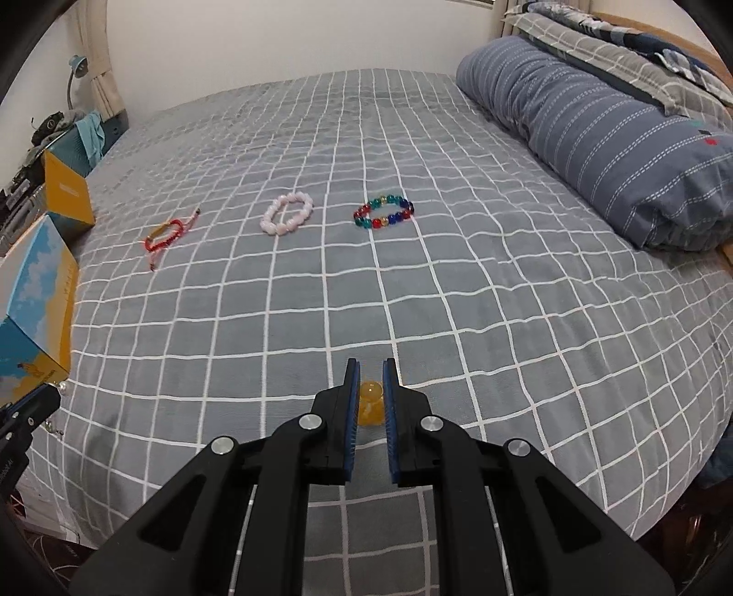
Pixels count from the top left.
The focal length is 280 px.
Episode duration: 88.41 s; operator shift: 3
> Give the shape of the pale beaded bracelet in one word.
Round
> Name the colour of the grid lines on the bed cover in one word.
White
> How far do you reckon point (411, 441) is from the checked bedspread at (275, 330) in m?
0.171 meters.
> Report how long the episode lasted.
The episode lasted 88.41 s.
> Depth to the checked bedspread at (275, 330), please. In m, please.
0.215 meters.
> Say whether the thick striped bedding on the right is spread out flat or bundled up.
Bundled up
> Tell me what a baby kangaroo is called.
A baby kangaroo is called a joey.
